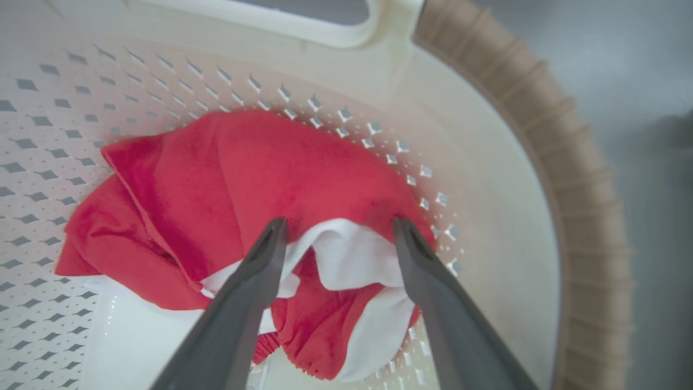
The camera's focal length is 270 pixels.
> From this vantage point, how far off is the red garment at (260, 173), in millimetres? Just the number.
129
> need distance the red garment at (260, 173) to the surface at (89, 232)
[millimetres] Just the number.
134
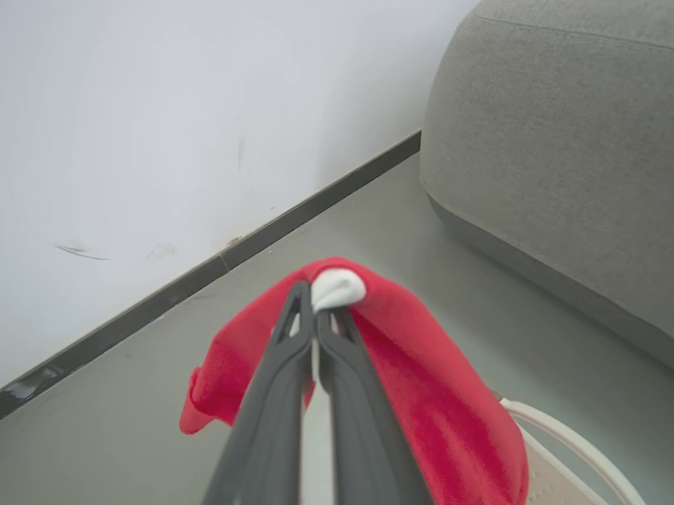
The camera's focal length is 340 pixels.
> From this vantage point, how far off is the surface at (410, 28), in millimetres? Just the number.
639
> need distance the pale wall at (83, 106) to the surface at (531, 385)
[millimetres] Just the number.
670
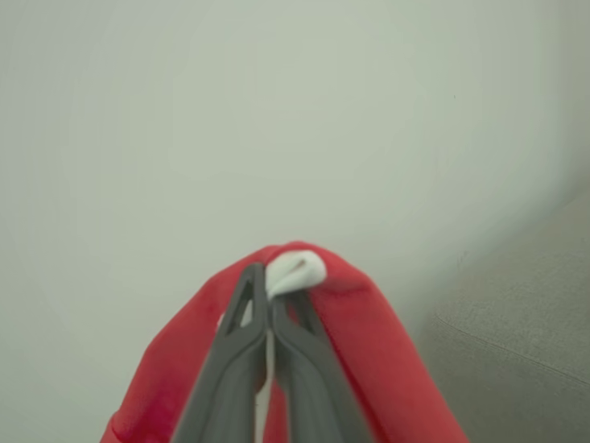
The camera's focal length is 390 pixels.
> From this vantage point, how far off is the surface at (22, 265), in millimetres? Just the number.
585
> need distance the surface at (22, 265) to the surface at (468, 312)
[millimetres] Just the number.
722
